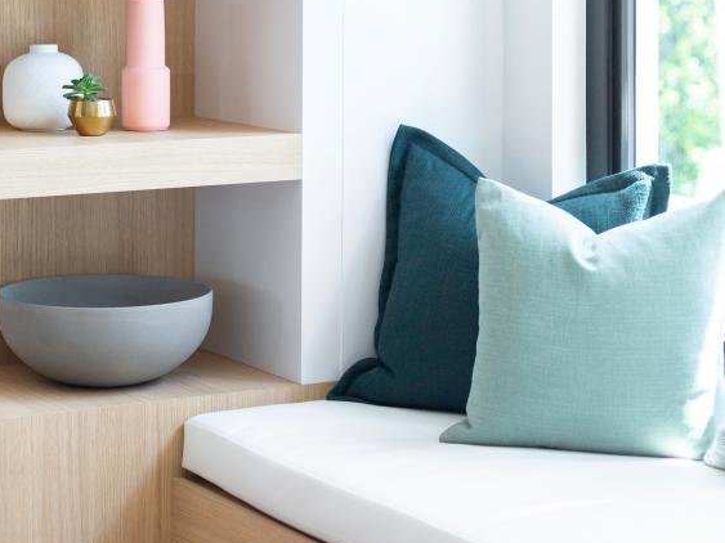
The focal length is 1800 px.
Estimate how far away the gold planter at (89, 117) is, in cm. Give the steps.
Endpoints: (69, 116), (115, 116)
Actual size ≈ 7.1 cm
Size in the image = 115 - 69 = 46 px
Depth = focal length · actual size / size in the image = 1800 · 7.1 / 46 = 277.8 cm
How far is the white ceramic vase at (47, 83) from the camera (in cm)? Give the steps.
Endpoints: (43, 44), (43, 133)
Actual size ≈ 14.1 cm
Size in the image = 133 - 44 = 89 px
Depth = focal length · actual size / size in the image = 1800 · 14.1 / 89 = 285.2 cm
